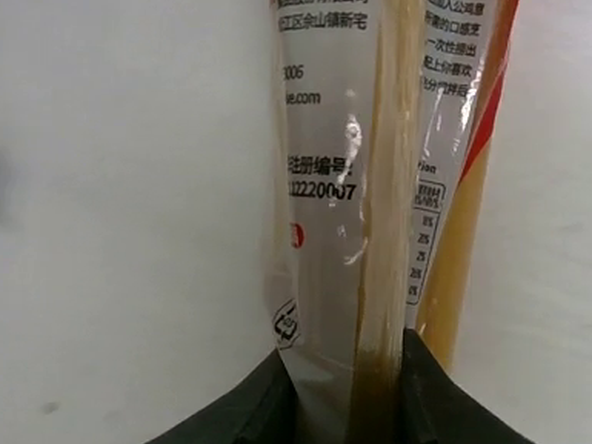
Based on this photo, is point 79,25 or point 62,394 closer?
point 79,25

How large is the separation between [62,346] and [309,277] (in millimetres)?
139

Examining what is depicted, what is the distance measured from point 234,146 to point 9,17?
0.080 metres

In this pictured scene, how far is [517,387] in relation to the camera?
0.167 meters

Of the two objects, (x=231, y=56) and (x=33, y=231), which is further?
(x=33, y=231)

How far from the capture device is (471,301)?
0.551 ft

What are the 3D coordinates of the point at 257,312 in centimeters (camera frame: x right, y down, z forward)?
(-1.2, 2.8, 18.9)

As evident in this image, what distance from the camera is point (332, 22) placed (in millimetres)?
103

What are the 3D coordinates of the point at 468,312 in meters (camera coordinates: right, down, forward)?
(0.049, 0.026, 0.169)

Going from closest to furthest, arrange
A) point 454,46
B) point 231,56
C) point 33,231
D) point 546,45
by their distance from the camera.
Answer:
point 454,46
point 546,45
point 231,56
point 33,231

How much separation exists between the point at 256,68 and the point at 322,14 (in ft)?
0.250

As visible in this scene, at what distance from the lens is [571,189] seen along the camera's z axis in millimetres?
156

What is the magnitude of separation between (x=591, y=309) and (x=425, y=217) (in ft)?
0.215

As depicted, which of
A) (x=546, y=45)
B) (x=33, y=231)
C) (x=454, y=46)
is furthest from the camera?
(x=33, y=231)

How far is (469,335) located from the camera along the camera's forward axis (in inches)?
6.67

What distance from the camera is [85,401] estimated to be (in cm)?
21.3

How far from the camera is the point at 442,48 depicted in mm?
126

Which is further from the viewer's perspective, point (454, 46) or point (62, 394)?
point (62, 394)

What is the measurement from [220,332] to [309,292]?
0.096 meters

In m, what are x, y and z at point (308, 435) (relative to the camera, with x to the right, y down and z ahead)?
(0.002, 0.038, 0.108)

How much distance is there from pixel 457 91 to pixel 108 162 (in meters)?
0.114

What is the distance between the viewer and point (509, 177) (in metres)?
0.160

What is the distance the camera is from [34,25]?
197 millimetres
